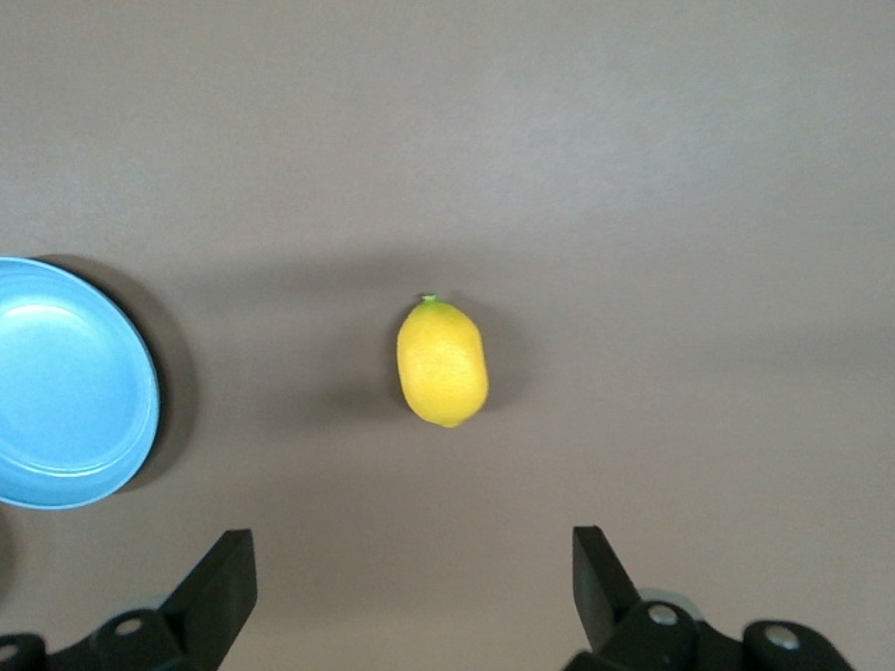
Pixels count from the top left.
the blue plate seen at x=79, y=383 forward offset from fingertips along the tool axis (metres): 0.25
the blue plate lateral displacement from the jaws (metres): 0.27 to the left
the lemon relative offset (hand frame) (metres): 0.01 to the right, 0.02 up and 0.19 forward
